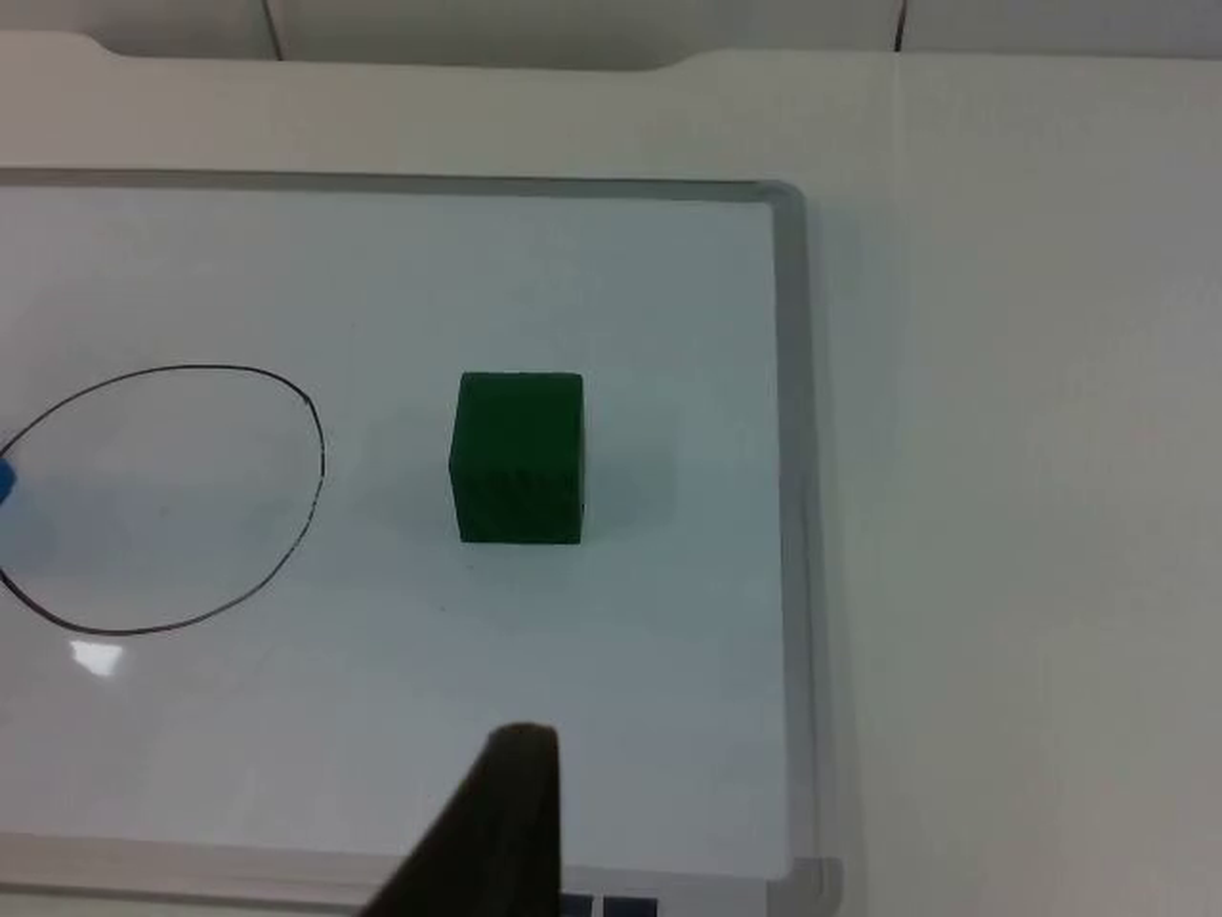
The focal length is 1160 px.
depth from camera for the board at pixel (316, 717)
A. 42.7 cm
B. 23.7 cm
A
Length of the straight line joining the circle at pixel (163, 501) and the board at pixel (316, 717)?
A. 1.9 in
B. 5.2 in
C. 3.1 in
B
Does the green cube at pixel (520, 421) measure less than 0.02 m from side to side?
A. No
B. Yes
A
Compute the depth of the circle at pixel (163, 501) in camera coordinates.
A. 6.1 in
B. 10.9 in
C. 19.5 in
C
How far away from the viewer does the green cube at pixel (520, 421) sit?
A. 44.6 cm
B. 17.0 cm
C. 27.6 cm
A
